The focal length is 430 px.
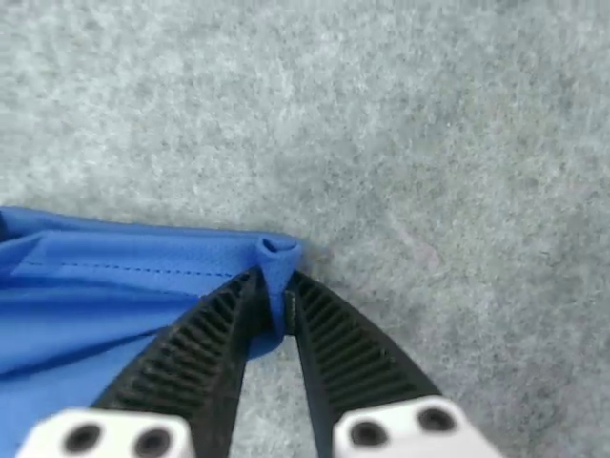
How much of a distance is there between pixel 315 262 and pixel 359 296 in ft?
0.053

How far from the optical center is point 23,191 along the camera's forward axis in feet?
0.380

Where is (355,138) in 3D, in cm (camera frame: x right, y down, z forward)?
(1.5, -2.3, 11.6)

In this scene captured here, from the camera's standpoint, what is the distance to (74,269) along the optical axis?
0.383 feet

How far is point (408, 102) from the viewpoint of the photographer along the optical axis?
0.377ft

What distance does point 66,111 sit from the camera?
0.369ft

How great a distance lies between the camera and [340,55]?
11.2 cm

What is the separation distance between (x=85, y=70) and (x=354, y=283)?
0.091 metres

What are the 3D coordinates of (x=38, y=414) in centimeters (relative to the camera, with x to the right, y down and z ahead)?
(-7.2, 5.2, 11.9)

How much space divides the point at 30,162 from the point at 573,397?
170mm

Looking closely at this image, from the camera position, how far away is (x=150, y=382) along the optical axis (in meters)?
0.082

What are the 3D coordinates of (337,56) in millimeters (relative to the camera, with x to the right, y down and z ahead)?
(10, -43, 112)

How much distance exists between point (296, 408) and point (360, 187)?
0.225 feet

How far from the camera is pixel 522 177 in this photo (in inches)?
4.71

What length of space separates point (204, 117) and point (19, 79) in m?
0.047

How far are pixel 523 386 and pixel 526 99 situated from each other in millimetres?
84

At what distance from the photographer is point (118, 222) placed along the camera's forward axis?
118 millimetres

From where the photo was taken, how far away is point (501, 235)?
122 millimetres
